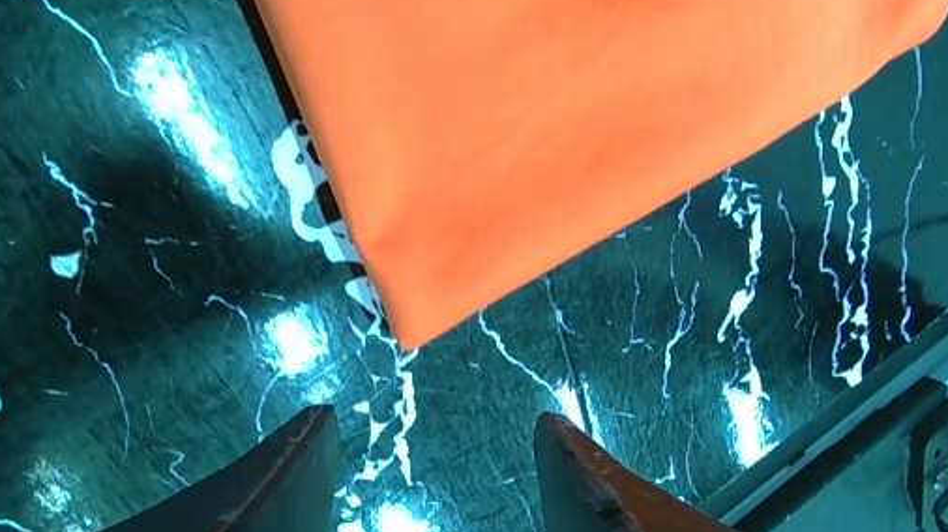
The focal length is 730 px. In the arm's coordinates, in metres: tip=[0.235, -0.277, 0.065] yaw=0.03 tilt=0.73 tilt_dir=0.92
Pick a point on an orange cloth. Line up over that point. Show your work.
Orange cloth: at (523, 60)
Going straight down, the gripper lands at: (334, 353)
Gap right in the image ≈ 0.046 m
Gap up in the image ≈ 0.075 m
Image right, in the arm's axes = (cos(yaw), sin(yaw)) = (cos(0.03), sin(0.03)) = (1.000, 0.030)
Image up, in the arm's axes = (-sin(yaw), cos(yaw)) = (-0.030, 1.000)
Move = gap right * image right + gap up * image up = 0.046 * (1.000, 0.030) + 0.075 * (-0.030, 1.000) = (0.044, 0.076) m
New position = tip + move = (0.235, -0.277) + (0.044, 0.076) = (0.279, -0.201) m
Distance to move = sqrt(0.044^2 + 0.076^2) = 0.088 m
Already lined up (within 0.02 m)? 0.088 >= 0.02, so no
